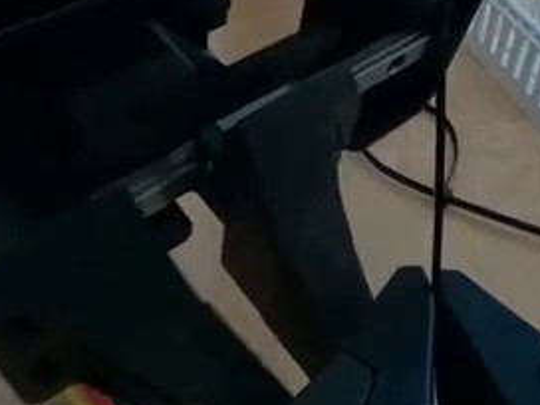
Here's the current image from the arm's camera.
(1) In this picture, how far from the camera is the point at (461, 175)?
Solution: Roughly 310 millimeters
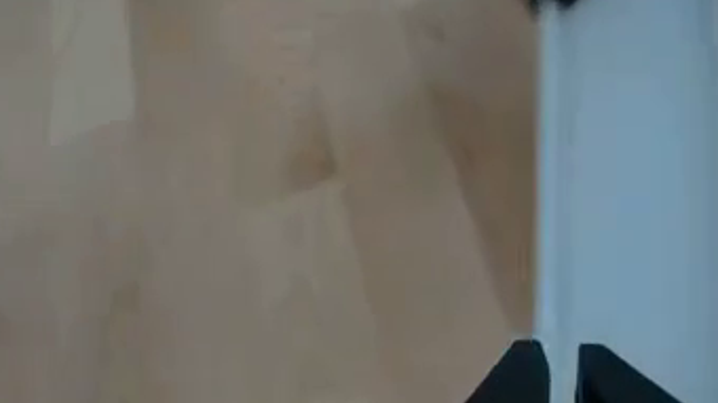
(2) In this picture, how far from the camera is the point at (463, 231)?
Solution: Roughly 247 millimeters
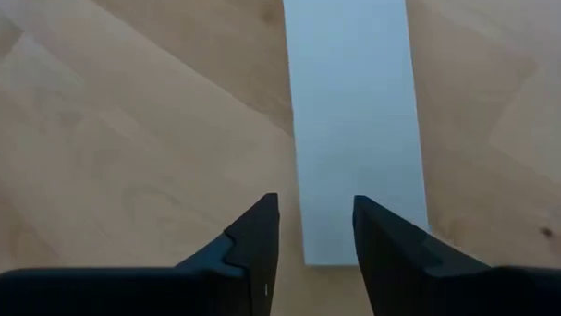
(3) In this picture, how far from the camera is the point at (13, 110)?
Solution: Roughly 211 millimeters
